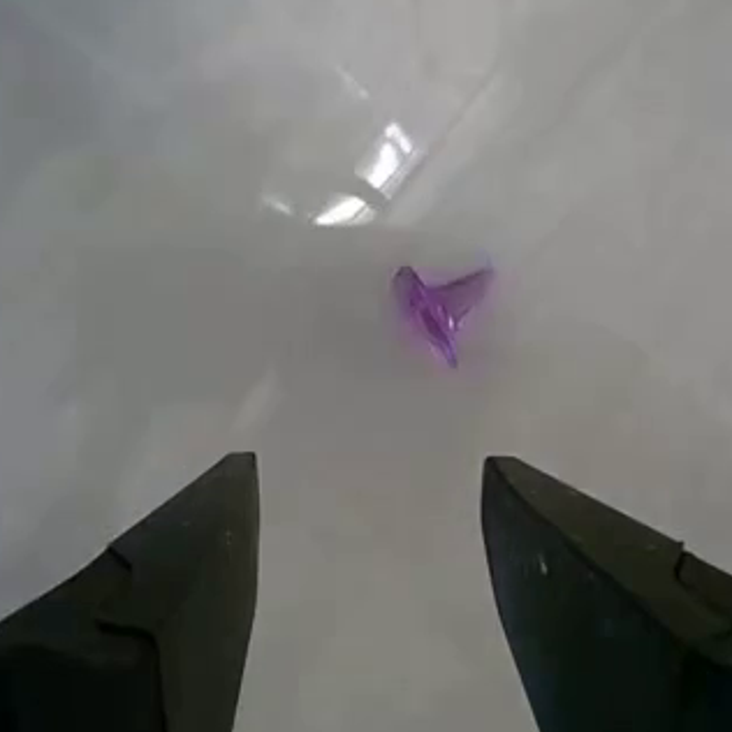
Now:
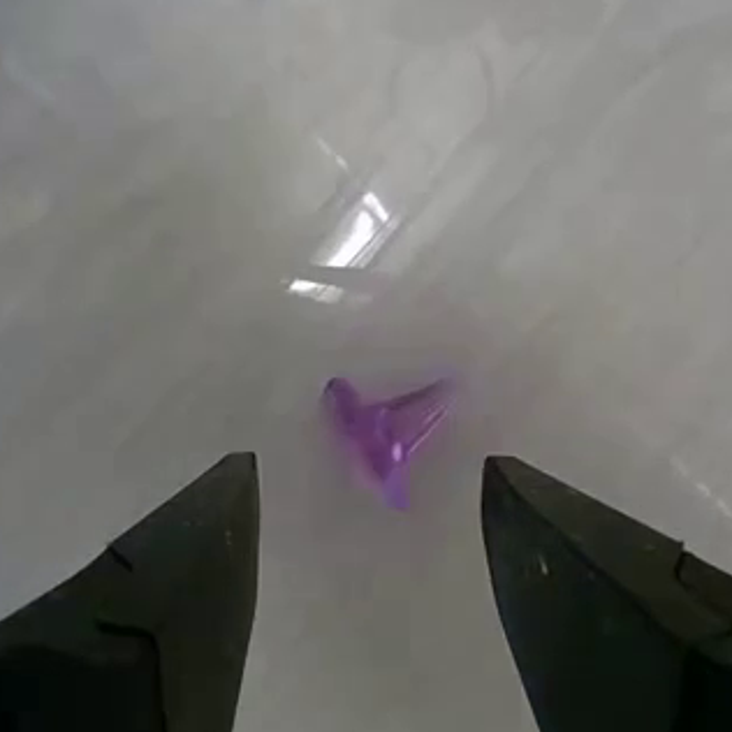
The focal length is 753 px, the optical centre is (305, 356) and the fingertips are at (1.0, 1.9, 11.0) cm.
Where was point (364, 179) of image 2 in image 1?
[386, 107]
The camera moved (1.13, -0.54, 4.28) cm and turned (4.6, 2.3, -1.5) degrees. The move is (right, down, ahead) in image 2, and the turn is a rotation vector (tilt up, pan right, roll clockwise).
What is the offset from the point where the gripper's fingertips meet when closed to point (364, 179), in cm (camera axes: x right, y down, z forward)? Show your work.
In image 1: (386, 107)
Lens distortion: small
Without the rotation = (386, 107) rotated by (-4.6, -2.3, 1.5) degrees = (360, 175)
Disparity in x = 360 - 364 = -4 px, too small to triangulate
Estimated depth ≈ 12.0 cm
Right of the camera = (x - centre x) * depth / focal length = (364 - 305) * 12.0 / 753 = 0.9 cm
Down from the camera = (y - centre y) * depth / focal length = (179 - 356) * 12.0 / 753 = -2.8 cm
From the fingertips = (right, down, depth) - fingertips = (0.9, -2.8, 12.0) - (1.0, 1.9, 11.0) = (-0.1, -4.7, 1.0) cm
Would the fingertips close on that exact spot? no
